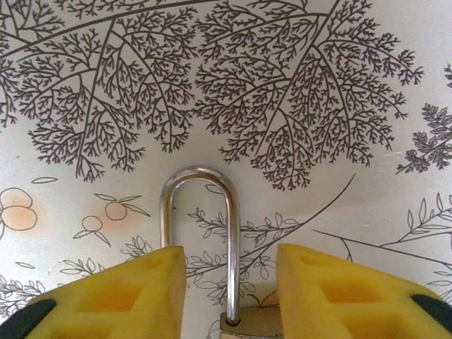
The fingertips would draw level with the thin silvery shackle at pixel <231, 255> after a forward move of 1.3 cm.
